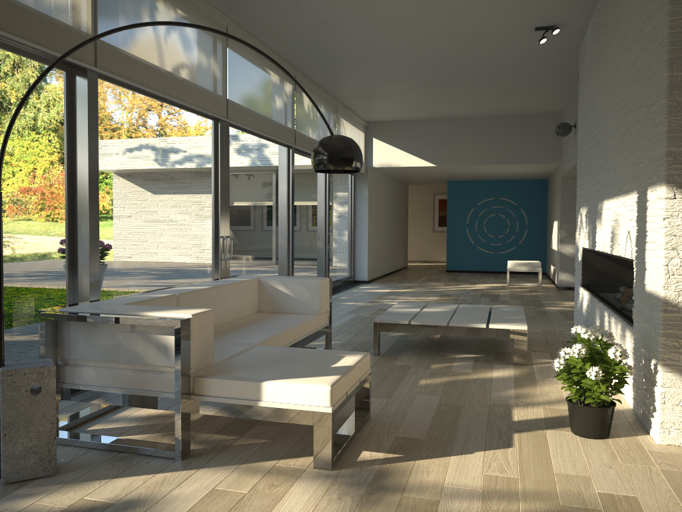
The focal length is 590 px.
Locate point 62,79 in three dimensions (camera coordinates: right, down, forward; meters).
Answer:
(-1.78, -1.08, 3.77)

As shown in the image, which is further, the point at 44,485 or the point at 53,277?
the point at 53,277

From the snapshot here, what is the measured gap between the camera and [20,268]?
3.47 m

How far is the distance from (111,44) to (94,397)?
2394mm

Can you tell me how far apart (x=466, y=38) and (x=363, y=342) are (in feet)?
10.9

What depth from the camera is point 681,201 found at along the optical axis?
287cm

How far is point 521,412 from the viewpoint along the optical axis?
3.43 metres

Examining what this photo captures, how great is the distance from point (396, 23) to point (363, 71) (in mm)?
1781

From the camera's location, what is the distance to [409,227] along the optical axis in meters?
18.3

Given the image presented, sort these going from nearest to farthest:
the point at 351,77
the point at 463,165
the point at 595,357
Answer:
1. the point at 595,357
2. the point at 351,77
3. the point at 463,165

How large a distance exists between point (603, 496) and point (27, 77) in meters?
3.71

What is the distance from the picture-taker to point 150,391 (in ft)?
9.28

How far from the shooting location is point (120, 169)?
4.21m

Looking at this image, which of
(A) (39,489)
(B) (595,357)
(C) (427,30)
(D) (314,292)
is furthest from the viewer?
(C) (427,30)

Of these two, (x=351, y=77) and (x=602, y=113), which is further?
(x=351, y=77)

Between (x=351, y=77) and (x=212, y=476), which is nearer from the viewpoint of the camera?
(x=212, y=476)

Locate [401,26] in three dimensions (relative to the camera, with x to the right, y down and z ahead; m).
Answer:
(0.59, -2.19, 5.83)

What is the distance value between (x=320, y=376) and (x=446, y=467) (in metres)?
0.69

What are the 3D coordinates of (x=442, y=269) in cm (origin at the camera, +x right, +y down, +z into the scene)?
(265, 54, 1540)

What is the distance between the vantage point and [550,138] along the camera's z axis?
1027 cm

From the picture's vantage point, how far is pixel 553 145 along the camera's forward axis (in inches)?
404

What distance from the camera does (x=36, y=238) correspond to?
3.59 metres

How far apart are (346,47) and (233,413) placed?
4875mm
